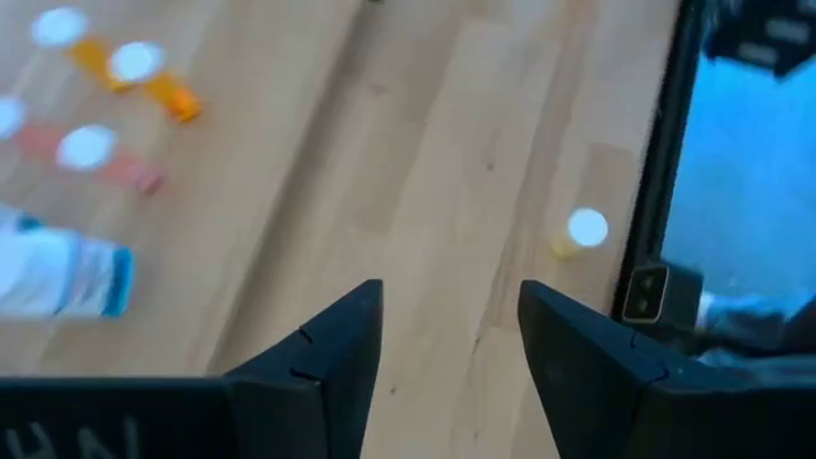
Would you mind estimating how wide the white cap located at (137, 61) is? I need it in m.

0.032

